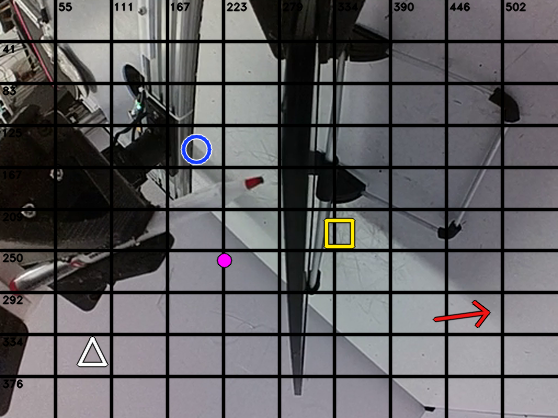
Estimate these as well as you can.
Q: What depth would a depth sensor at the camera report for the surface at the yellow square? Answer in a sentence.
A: That's 0.481m.
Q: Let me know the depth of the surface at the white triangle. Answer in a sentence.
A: The surface at the white triangle sits about 0.657m away.
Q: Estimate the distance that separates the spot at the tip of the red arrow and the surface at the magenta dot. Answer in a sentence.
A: I'd say 0.543m.
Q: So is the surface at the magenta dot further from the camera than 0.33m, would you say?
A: yes
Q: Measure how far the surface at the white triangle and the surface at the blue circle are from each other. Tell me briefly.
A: 0.454m or so.
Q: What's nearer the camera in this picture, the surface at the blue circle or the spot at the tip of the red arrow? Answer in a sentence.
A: The spot at the tip of the red arrow is nearer the lens.
